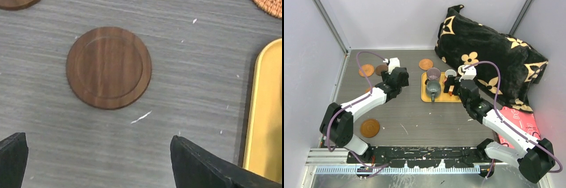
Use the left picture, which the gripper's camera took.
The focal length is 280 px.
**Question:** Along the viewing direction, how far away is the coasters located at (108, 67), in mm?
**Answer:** about 287 mm

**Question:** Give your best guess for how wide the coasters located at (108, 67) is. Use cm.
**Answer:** about 9.0 cm

